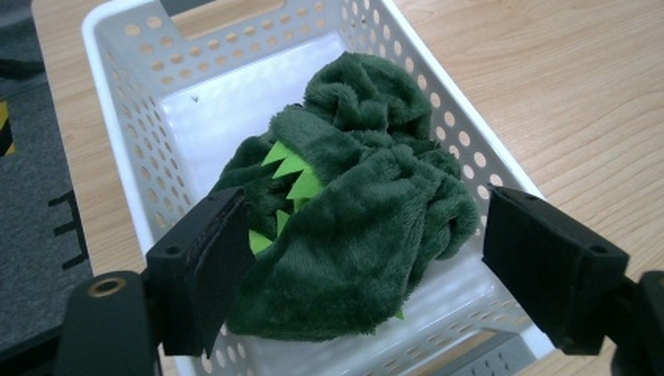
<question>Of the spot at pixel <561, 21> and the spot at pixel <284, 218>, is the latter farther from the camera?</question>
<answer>Nope.</answer>
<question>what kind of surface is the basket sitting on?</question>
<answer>it's on a light wood-look table.</answer>
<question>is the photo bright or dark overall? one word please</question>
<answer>bright</answer>
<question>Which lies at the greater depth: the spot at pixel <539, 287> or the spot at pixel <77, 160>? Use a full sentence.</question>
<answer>Comparing the spot at pixel <539, 287> with the spot at pixel <77, 160>, the object at greater depth is the spot at pixel <77, 160>.</answer>
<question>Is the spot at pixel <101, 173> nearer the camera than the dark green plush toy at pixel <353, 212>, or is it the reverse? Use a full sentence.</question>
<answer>Between the spot at pixel <101, 173> and the dark green plush toy at pixel <353, 212>, the lens is nearest to the dark green plush toy at pixel <353, 212>.</answer>
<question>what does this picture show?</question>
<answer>a fuzzy dark green plush item with bright green zigzag trim lies in a white plastic basket, with black gripper fingers on either side.</answer>
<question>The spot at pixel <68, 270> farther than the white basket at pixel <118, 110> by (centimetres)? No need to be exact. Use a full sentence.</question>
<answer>Seen from the camera, the spot at pixel <68, 270> lies further off than the white basket at pixel <118, 110> by about 63 cm.</answer>
